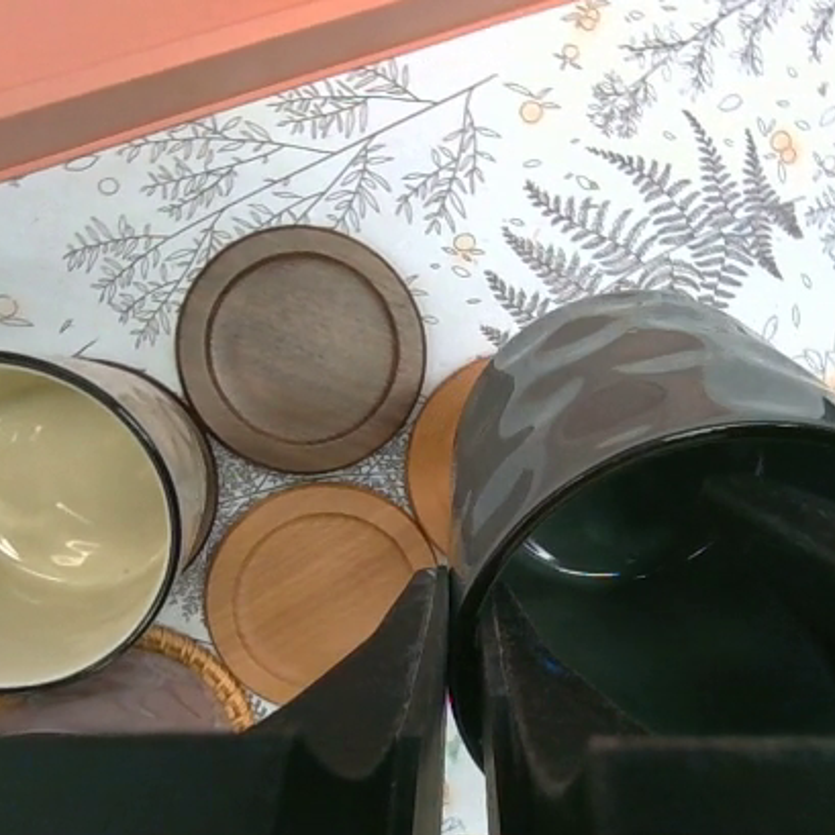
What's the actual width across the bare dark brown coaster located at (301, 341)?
8.8 cm
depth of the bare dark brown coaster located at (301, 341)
29.2 cm
